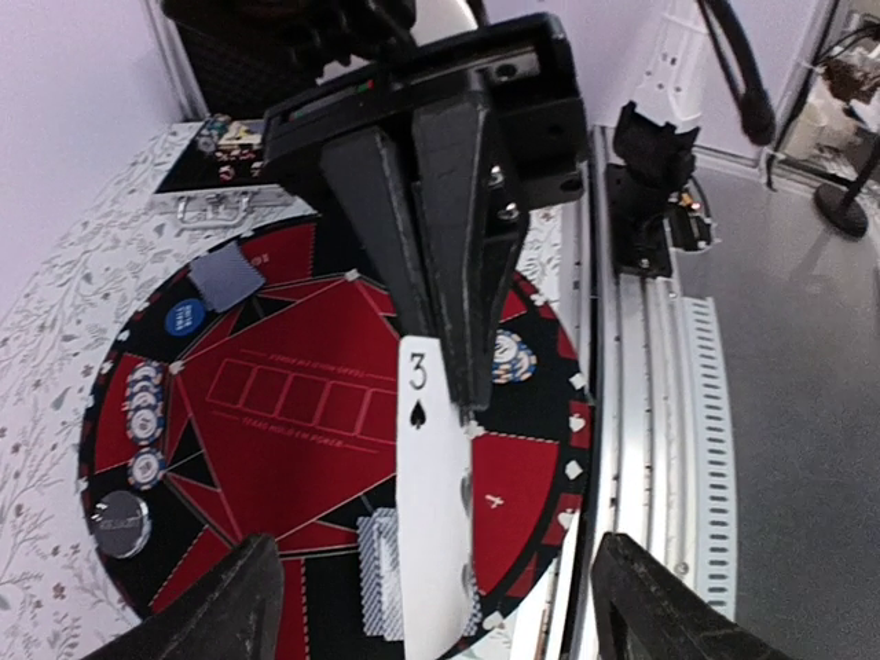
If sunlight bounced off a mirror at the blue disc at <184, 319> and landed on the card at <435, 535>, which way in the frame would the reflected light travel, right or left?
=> right
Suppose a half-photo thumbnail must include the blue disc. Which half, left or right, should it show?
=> left
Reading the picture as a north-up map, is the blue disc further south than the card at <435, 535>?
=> no
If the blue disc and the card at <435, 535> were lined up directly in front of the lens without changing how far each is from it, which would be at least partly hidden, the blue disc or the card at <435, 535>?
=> the blue disc
